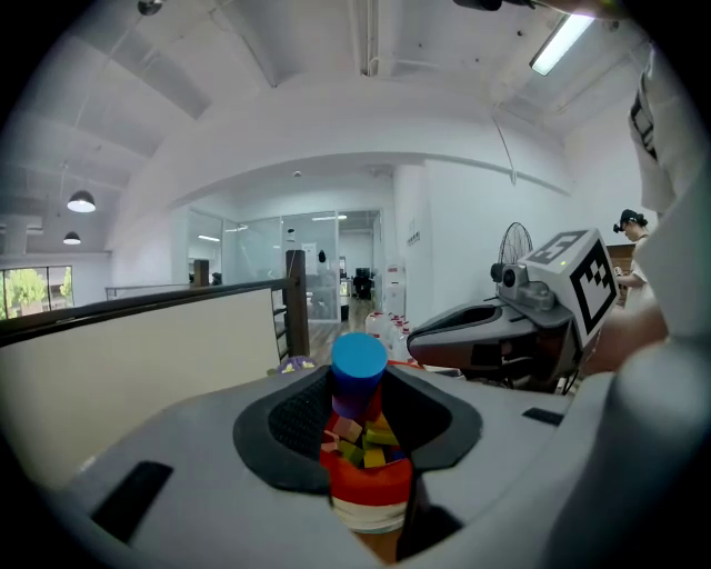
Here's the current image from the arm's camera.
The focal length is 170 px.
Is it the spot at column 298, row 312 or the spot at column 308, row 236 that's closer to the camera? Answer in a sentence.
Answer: I'd say the spot at column 298, row 312.
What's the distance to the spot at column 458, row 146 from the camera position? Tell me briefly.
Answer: Somewhere near 1.20 metres.
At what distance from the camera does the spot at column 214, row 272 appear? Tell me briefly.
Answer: 2.97 metres from the camera.
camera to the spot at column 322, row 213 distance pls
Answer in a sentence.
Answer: The depth is 3.31 metres.
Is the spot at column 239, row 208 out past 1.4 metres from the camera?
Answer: yes
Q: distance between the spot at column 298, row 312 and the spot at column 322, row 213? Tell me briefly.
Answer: 2.53 metres
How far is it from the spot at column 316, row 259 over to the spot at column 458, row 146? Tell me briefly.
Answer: Just about 2.97 metres.
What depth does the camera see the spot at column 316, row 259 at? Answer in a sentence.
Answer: It's about 3.40 metres away.
